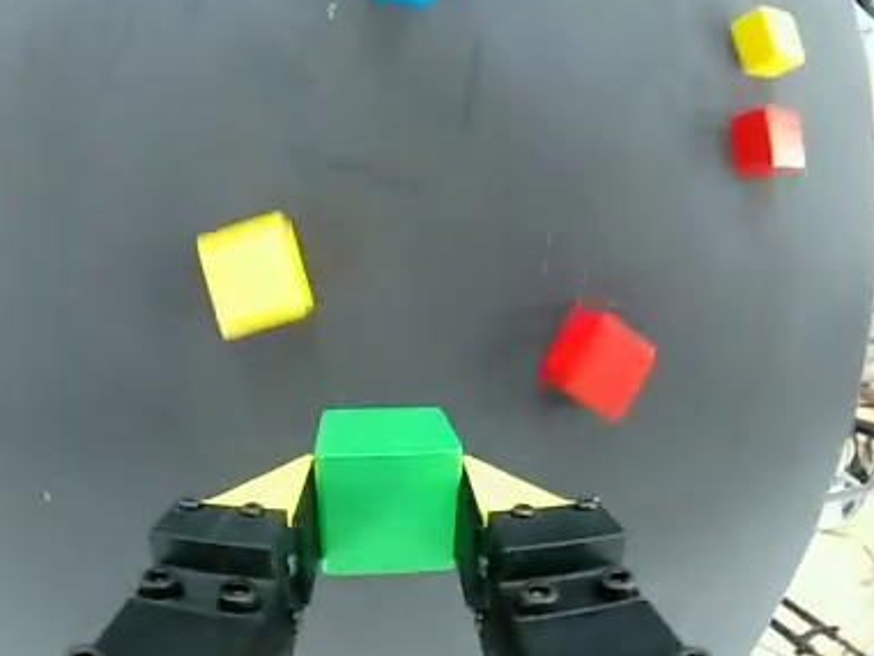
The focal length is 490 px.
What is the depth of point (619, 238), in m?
0.194
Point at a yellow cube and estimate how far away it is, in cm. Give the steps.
Location: (254, 270)
Endpoints: (239, 221), (270, 327)
Size in the image = √((270 - 239)² + (327 - 221)²) = 110 px
Real size ≈ 3.7 cm
Distance = focal length × real size / size in the image = 490 × 3.7 / 110 = 16.5 cm
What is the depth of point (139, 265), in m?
0.180
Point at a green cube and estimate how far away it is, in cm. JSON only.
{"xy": [387, 463], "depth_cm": 9.8}
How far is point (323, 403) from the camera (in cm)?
18.6
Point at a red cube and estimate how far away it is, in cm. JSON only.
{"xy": [596, 362], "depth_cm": 16.4}
